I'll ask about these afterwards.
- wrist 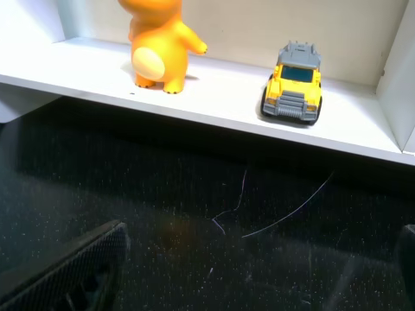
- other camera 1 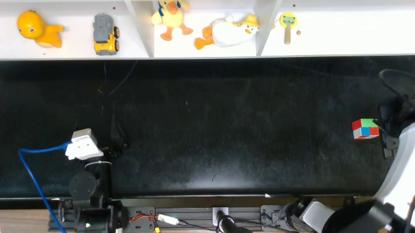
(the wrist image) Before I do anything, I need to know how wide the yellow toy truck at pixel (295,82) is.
About 5.2 cm, judging by the image.
